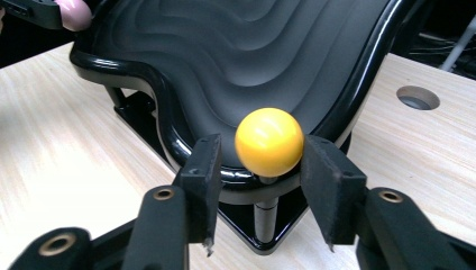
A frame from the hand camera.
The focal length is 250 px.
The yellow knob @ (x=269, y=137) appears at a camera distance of 10.8 cm.
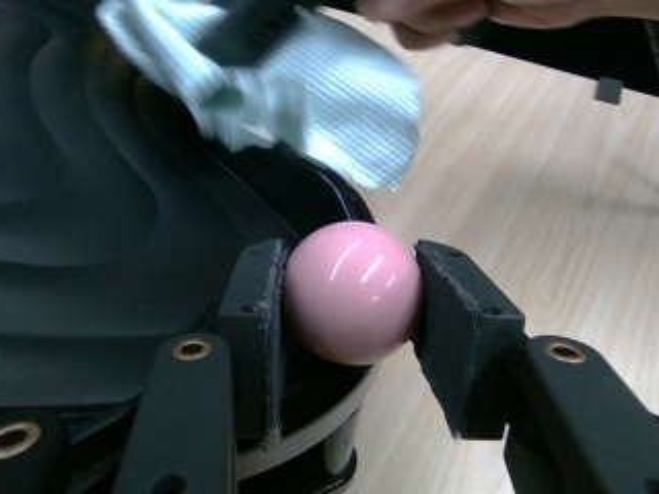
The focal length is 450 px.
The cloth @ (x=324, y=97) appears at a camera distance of 19.2 cm.
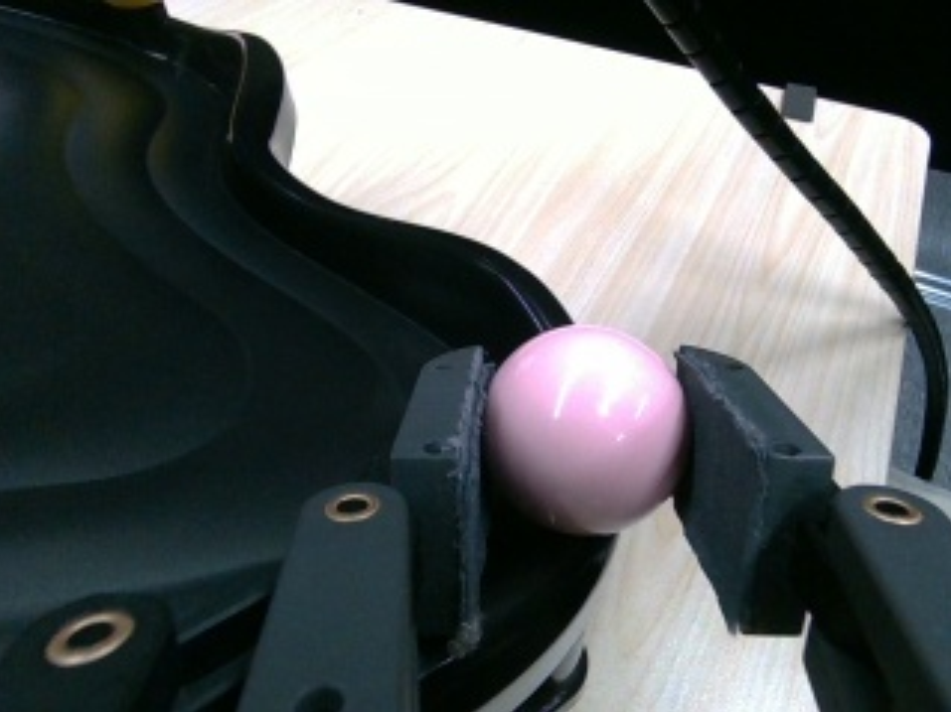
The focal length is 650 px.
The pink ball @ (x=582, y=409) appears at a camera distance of 8.9 cm.
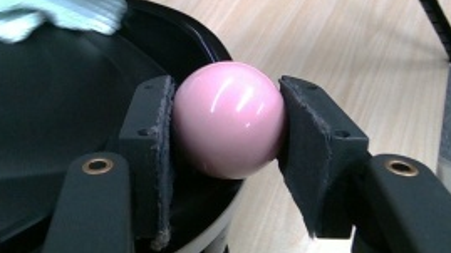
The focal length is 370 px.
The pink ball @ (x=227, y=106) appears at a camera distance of 8.8 cm.
